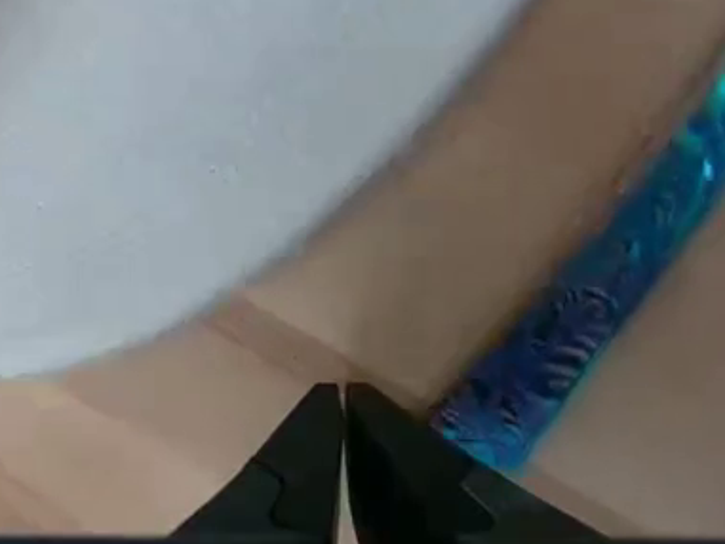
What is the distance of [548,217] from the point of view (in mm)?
95

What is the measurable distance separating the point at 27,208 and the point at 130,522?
76 mm

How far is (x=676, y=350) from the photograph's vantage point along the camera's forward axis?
96 mm

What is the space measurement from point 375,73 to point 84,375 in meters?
0.09

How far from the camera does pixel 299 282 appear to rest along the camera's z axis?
0.11 metres

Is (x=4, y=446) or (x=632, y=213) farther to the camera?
(x=4, y=446)

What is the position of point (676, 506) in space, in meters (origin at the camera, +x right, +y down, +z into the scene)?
(0.049, 0.038, 0.104)

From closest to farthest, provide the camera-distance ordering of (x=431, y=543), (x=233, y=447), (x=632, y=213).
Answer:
(x=431, y=543), (x=632, y=213), (x=233, y=447)

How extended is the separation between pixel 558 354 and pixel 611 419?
0.01 metres

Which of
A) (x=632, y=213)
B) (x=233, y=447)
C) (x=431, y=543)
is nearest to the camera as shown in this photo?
(x=431, y=543)

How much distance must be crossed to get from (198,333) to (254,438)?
2.4 cm

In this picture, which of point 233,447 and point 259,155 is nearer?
point 259,155

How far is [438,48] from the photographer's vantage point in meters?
0.09

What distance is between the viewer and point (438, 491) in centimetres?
6.7

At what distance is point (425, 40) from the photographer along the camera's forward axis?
0.09 meters

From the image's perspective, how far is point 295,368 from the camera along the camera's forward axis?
11.2cm

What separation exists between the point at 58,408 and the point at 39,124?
0.208 feet

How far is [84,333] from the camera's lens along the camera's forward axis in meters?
0.12

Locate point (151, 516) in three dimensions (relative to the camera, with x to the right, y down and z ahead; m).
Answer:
(-0.048, 0.056, 0.133)

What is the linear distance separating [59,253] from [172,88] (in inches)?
1.58

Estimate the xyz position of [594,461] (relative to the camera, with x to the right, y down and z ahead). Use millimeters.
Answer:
(37, 31, 105)

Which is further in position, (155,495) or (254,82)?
(155,495)

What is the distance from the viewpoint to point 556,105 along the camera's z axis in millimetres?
90
